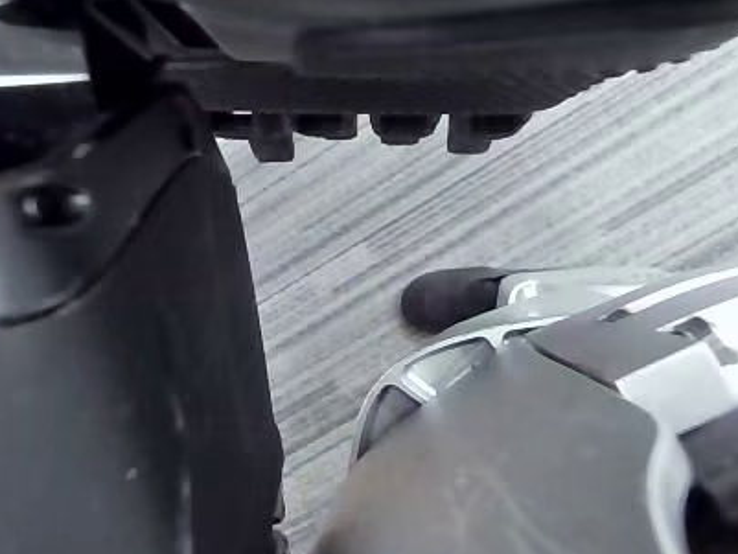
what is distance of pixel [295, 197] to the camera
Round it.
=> Close to 62 cm.
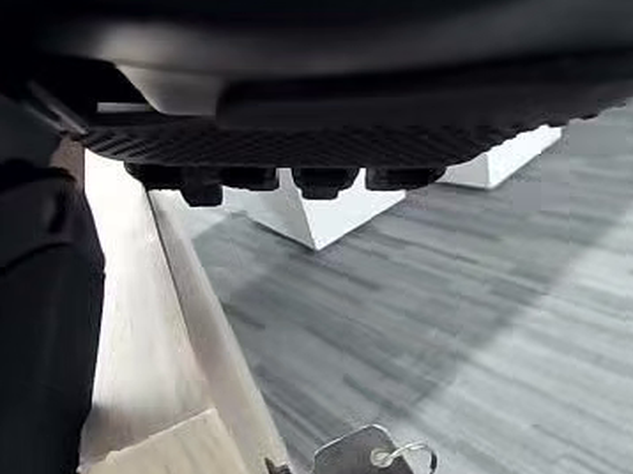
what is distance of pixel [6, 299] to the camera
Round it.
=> Close to 5 cm.
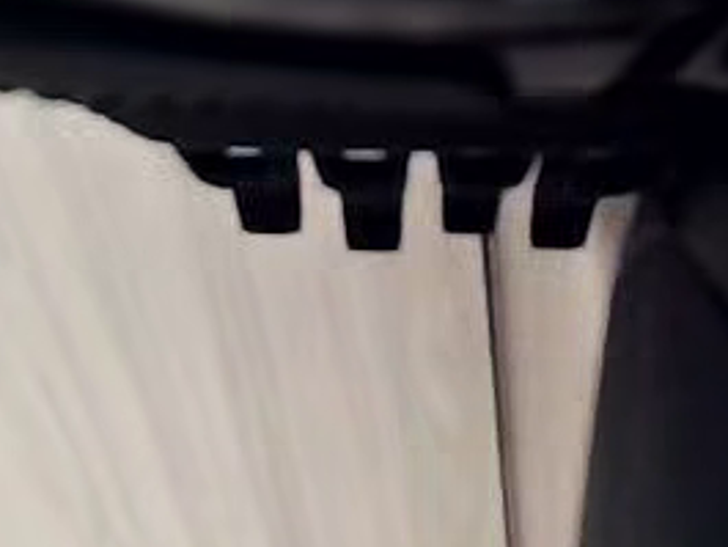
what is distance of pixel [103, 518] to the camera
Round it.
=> Close to 50 cm.
